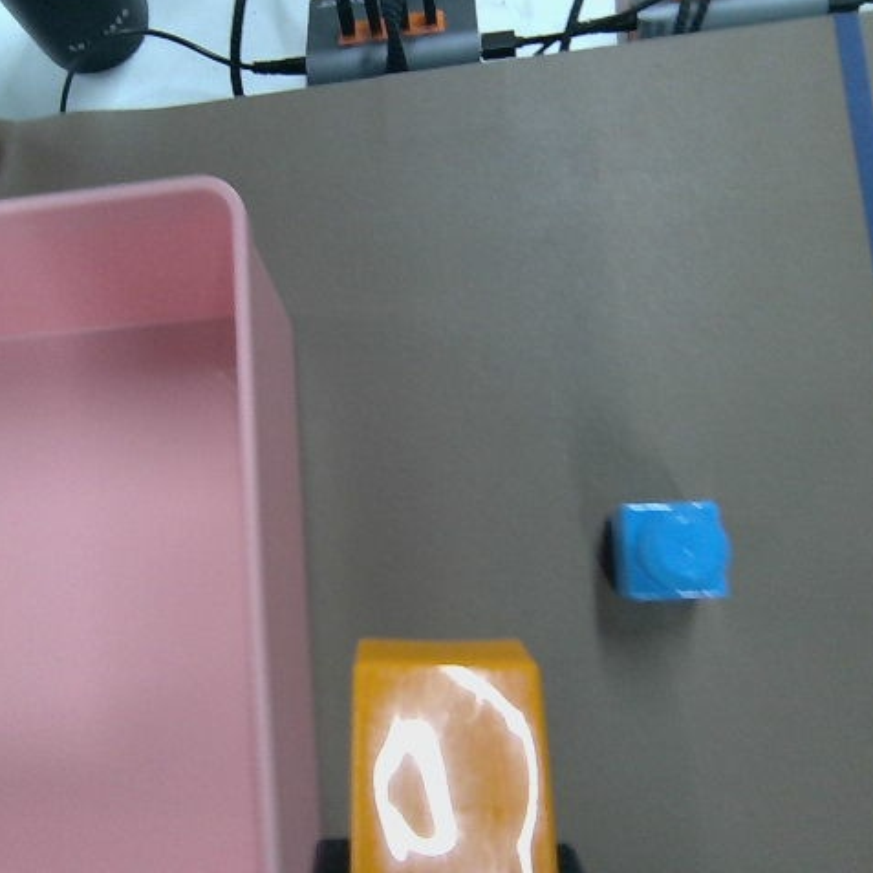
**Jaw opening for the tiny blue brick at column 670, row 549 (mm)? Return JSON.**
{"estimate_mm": 37}

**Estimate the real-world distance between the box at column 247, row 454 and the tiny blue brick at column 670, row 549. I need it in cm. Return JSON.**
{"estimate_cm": 13}

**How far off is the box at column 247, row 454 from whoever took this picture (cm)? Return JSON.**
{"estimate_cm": 24}

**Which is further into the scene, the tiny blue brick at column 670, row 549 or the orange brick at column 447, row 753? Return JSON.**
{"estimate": "tiny blue brick"}

